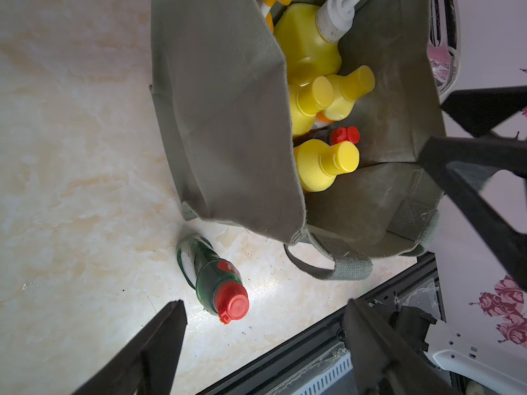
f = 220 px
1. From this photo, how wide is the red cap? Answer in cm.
3.1cm wide.
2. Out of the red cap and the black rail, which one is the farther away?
The black rail, it's more distant.
